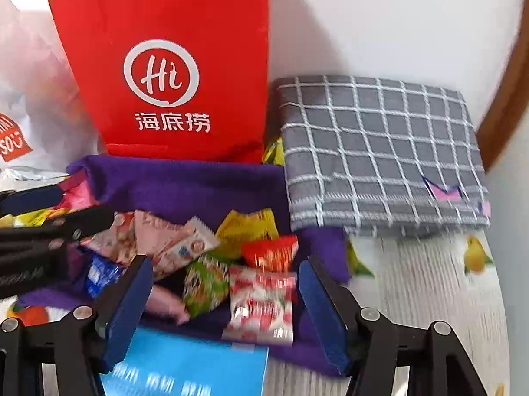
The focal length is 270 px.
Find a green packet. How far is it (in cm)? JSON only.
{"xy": [206, 284], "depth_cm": 22.4}
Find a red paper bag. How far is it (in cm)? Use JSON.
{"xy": [165, 47], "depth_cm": 23.2}
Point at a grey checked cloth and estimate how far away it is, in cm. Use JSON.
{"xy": [382, 157], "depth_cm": 30.2}
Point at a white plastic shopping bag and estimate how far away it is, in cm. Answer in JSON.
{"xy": [18, 100], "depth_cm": 25.0}
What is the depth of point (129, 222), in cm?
26.6
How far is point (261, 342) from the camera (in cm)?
21.7
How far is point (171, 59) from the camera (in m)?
0.243
